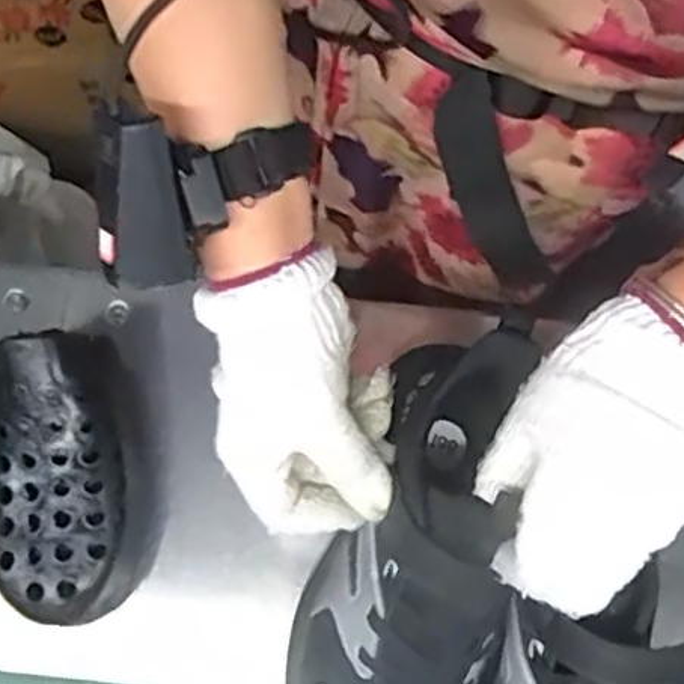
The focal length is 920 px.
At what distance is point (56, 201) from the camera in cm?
105.5

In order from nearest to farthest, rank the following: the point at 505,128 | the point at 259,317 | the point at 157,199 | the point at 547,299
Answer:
the point at 157,199 < the point at 259,317 < the point at 505,128 < the point at 547,299

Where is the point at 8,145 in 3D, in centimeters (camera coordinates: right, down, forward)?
(-38.8, -22.7, 109.9)

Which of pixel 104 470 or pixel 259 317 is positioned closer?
pixel 259 317

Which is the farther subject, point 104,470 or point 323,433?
point 104,470

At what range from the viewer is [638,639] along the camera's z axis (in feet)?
1.363

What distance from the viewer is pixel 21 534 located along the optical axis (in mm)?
460

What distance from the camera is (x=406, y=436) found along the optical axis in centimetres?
45.2

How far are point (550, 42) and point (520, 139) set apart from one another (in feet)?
0.324

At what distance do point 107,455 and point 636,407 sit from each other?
0.264 metres

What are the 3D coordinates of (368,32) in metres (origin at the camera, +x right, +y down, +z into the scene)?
(0.013, -0.152, 0.467)

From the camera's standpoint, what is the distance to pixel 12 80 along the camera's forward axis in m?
1.171

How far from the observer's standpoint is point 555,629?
0.420 meters

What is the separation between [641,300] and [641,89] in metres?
0.084

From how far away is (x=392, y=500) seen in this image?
1.437ft

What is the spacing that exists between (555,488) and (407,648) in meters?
0.114

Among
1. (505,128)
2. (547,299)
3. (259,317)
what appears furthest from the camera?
(547,299)

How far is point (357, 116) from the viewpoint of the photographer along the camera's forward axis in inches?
20.48

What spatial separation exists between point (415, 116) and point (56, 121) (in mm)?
841

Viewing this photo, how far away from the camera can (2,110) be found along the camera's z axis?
1.172 metres

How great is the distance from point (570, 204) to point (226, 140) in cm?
19.4

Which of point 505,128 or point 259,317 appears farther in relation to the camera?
point 505,128

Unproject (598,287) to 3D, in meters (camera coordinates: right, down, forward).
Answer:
(0.161, -0.034, 0.576)
